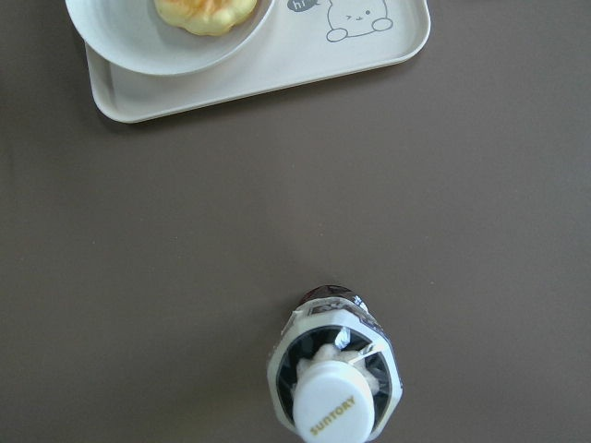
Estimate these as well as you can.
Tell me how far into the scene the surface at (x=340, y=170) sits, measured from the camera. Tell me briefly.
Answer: 376 mm or so.
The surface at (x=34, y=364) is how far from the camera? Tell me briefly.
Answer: Its depth is about 384 mm.
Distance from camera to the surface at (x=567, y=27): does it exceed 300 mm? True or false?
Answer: True
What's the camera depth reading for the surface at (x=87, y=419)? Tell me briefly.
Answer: 375 mm.
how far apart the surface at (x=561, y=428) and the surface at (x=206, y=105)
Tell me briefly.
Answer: Straight line: 406 mm.
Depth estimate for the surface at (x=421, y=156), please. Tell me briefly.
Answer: Approximately 371 mm.
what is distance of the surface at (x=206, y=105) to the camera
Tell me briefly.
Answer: About 390 mm.
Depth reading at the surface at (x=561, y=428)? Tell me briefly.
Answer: Approximately 343 mm.
